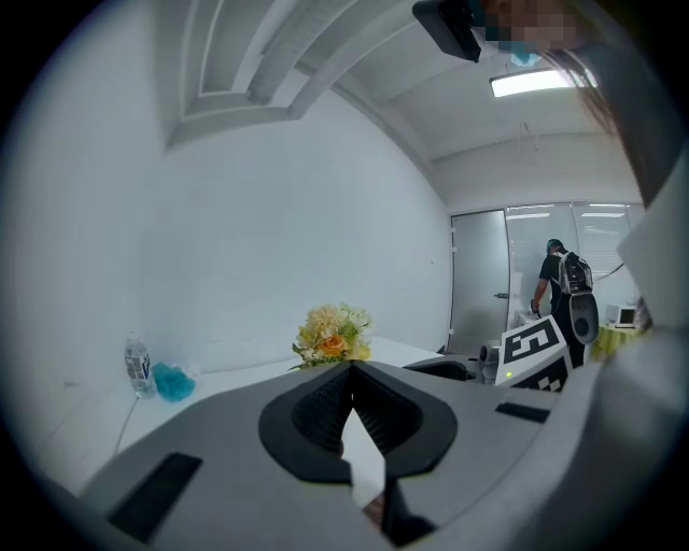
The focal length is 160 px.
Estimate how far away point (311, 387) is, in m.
0.07
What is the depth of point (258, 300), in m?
0.57
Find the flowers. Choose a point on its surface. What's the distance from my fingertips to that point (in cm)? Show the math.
Where the fingertips would meet: pixel (355, 350), depth ≈ 11.0 cm
Flowers: pixel (333, 333), depth ≈ 23.3 cm
Forward = object depth - fingertip depth = 23.3 - 11.0 = 12.3 cm
Right of the fingertips ≈ -2.5 cm
Down from the fingertips ≈ 3.1 cm
Straight-line distance = √(forward² + right² + down²) = √(12.3² + (-2.5)² + 3.1²) = 12.9 cm
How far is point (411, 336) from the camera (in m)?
1.30
